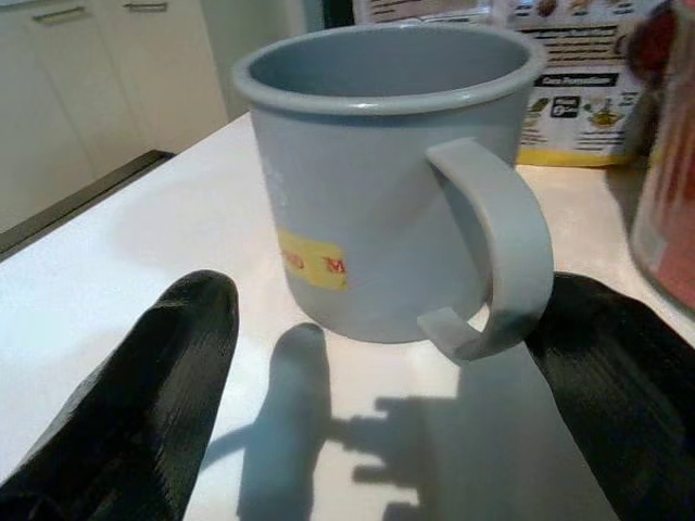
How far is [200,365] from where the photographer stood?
7.6cm

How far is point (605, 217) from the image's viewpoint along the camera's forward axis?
18.1cm

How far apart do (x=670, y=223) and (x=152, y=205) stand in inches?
8.55

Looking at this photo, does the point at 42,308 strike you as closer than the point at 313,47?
No

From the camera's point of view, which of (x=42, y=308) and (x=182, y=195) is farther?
(x=182, y=195)

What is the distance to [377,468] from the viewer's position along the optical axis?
0.353ft

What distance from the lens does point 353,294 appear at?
0.123m

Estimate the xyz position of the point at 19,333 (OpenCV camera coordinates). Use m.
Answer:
(-0.116, 0.028, 0.156)

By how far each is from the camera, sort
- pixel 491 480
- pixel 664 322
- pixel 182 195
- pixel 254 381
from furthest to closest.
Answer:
pixel 182 195 > pixel 254 381 > pixel 491 480 > pixel 664 322

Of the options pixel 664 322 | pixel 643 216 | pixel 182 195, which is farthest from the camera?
pixel 182 195

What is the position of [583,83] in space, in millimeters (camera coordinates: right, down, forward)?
(102, -74, 189)

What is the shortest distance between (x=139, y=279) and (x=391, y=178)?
124 millimetres

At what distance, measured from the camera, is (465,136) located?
9.1 cm

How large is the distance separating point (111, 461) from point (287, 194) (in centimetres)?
7.4

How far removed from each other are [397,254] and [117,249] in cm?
14.1

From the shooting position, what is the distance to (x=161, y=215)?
214 millimetres

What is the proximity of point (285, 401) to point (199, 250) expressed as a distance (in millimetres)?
89

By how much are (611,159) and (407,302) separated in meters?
0.148

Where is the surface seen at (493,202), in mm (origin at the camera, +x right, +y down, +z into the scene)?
(26, -9, 78)

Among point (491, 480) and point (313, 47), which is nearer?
point (491, 480)

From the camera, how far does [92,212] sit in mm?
223

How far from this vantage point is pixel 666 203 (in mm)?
137

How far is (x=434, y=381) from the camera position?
12.5 centimetres
